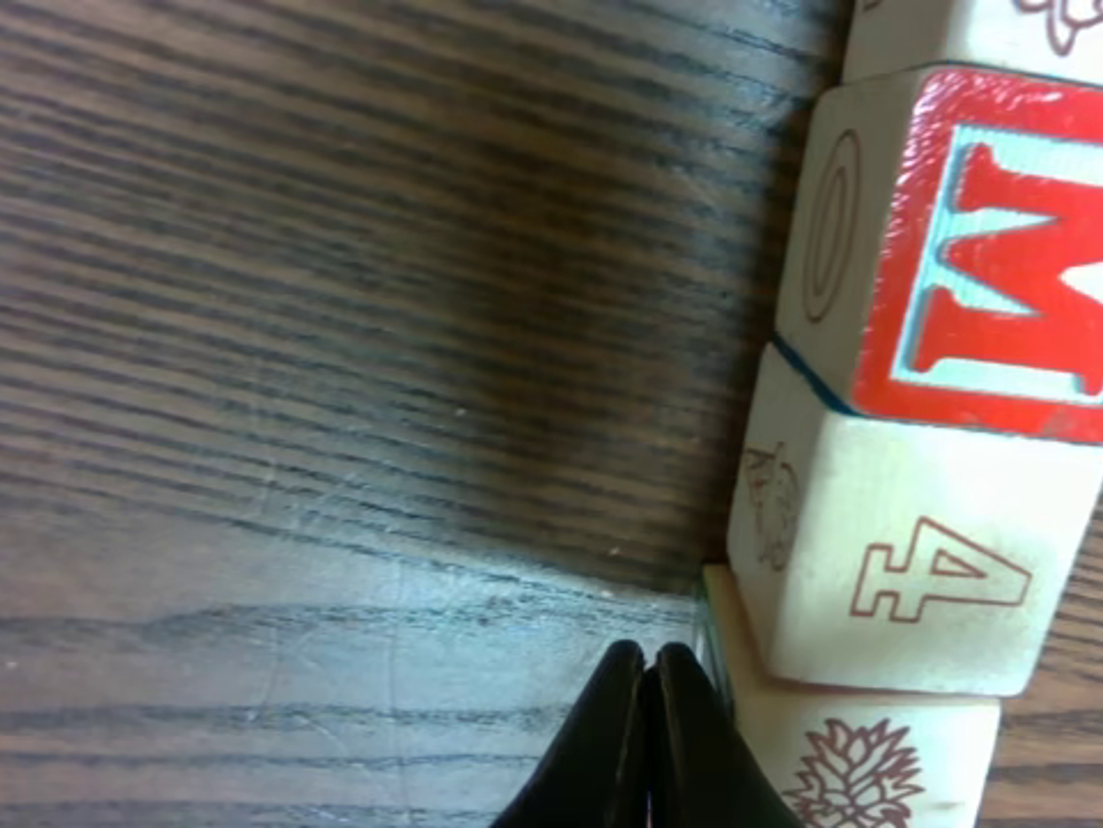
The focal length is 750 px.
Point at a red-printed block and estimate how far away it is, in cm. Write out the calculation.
Pixel: (1012, 203)
Edges: (979, 426), (1036, 81)
Size in the image = √((1036 - 979)² + (426 - 81)²) = 350 px
Actual size ≈ 3.0 cm
Depth = focal length × actual size / size in the image = 750 × 3.0 / 350 = 6.4 cm
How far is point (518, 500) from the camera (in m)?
0.102
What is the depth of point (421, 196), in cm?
8.8
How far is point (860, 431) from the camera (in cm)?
7.0
